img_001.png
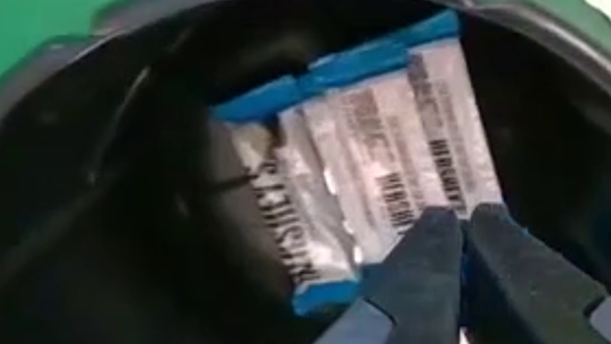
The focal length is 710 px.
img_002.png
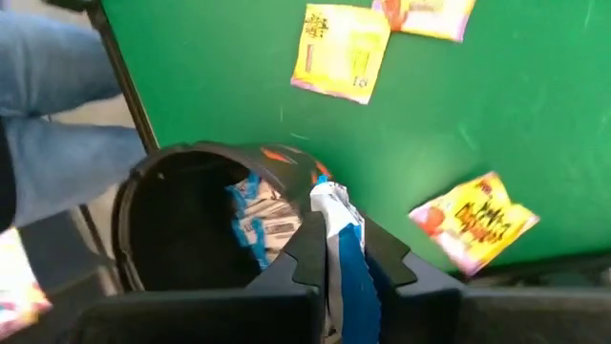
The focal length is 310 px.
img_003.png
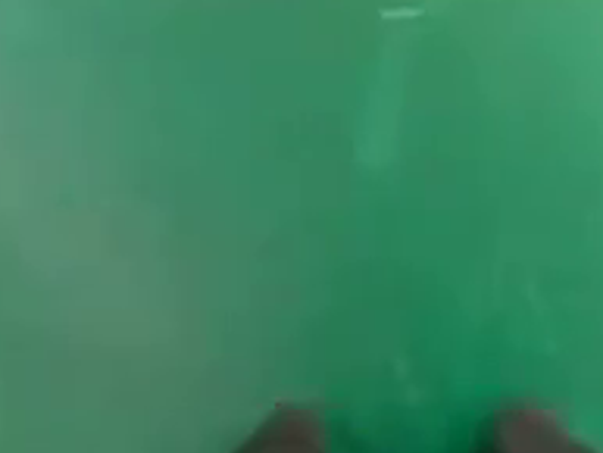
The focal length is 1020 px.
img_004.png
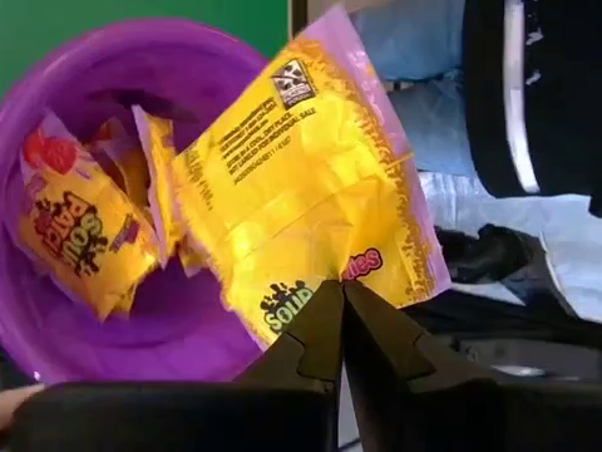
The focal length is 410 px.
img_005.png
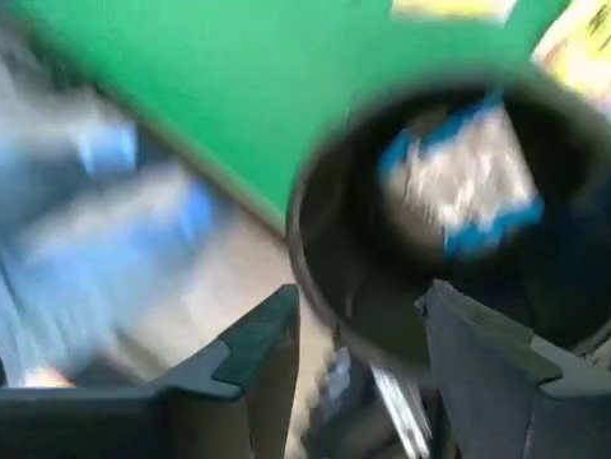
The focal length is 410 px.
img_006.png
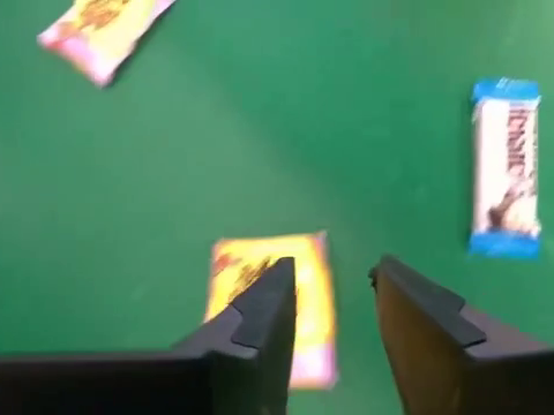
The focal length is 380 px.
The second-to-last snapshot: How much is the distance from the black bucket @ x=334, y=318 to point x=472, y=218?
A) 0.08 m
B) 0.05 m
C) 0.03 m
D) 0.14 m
D
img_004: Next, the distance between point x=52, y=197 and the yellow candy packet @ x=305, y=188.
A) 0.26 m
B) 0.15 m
B
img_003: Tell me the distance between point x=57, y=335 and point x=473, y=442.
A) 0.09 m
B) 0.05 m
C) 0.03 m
B
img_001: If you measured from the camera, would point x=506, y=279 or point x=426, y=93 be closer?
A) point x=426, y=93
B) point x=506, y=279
B
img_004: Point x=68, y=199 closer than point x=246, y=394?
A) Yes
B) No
B
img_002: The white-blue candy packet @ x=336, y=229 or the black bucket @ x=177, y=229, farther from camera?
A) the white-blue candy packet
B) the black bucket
B
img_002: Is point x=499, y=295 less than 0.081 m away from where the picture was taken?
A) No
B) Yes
B
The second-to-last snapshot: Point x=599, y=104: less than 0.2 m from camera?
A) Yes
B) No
B
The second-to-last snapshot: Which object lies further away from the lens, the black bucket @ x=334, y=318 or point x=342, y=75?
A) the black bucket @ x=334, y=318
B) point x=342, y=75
B
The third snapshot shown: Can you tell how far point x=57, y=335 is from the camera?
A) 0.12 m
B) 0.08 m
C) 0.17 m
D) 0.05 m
A
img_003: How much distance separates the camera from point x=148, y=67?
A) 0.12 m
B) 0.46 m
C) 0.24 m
A
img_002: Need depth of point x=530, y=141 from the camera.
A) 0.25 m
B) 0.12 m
A
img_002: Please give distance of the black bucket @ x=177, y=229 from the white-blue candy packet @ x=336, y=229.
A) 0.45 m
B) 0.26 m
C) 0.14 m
B
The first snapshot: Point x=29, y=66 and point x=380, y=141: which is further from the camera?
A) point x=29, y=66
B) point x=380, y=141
B
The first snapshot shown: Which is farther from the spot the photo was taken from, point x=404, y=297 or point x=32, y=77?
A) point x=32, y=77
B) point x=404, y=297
A
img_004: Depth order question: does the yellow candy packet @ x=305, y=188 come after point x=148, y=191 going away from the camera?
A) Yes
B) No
B
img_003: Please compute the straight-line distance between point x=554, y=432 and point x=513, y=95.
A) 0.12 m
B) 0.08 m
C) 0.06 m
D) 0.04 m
D
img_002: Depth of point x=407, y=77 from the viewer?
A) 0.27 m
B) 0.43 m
A
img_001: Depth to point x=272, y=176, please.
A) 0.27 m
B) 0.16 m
A
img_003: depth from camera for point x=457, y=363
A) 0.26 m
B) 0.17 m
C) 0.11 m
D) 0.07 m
C
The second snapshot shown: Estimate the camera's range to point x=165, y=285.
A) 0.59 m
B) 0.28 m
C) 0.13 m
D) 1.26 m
B
